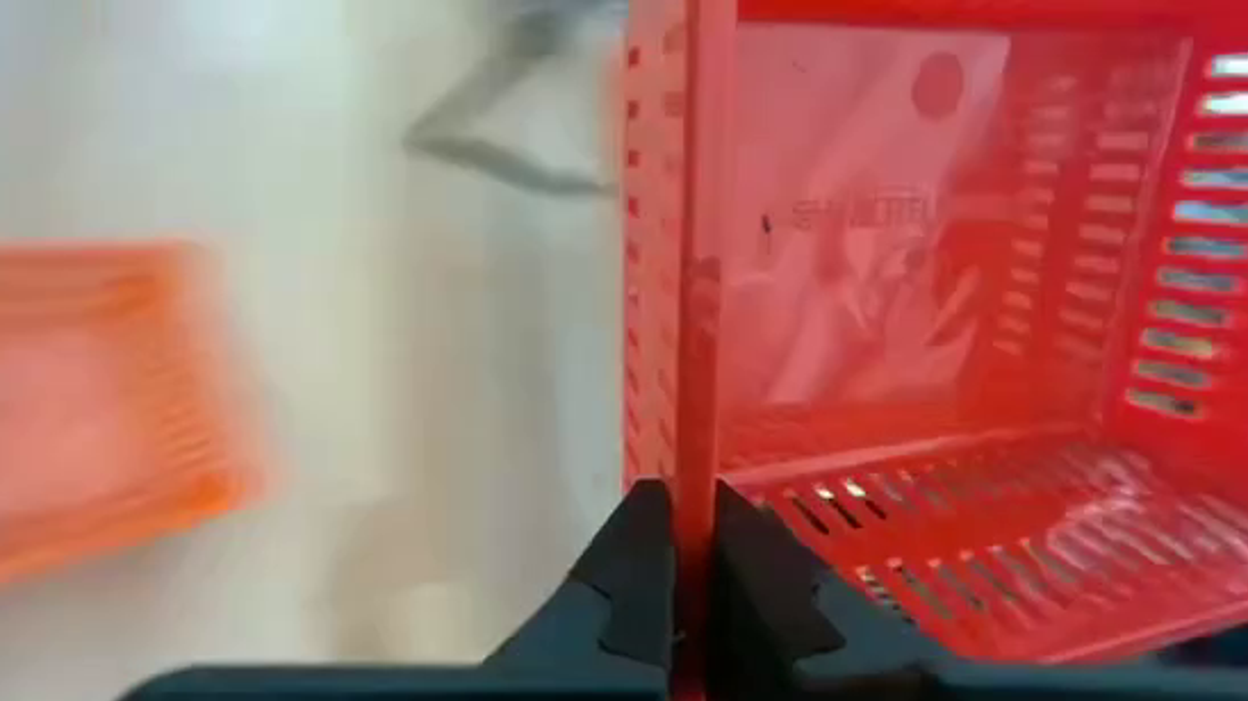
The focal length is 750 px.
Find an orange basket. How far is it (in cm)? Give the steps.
Position in the image: (53, 433)
Endpoints: (53, 249), (57, 563)
Apparent span = √((57 − 53)² + (563 − 249)²) = 314 px
Physical span ≈ 13.2 cm
Depth = focal length × physical span ÷ apparent span = 750 × 13.2 ÷ 314 = 31.5 cm
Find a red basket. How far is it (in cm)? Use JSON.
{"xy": [973, 294], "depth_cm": 23.6}
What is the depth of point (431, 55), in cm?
49.6
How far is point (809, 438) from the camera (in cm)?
23.4
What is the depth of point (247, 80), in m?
0.40
